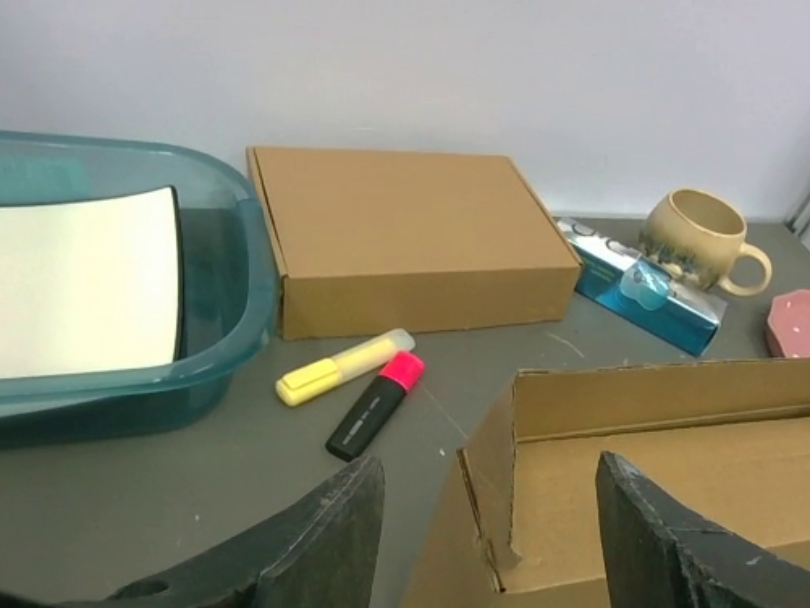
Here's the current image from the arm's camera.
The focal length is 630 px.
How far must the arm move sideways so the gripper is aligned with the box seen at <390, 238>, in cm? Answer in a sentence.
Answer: The lateral shift required before the jaws line up with the box seen at <390, 238> is 8.0 cm to the left.
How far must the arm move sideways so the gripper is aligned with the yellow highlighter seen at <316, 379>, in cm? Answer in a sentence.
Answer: The lateral shift required before the jaws line up with the yellow highlighter seen at <316, 379> is 12.4 cm to the left.
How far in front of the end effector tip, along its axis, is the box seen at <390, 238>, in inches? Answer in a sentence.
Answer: Counting only the direction the gripper points, the box seen at <390, 238> is ahead of the jaw tips by 13.6 in.
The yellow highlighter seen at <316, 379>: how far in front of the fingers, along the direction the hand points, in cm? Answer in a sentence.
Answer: Only counting the approach direction, the yellow highlighter seen at <316, 379> is forward of the fingertip plane by 21.9 cm.
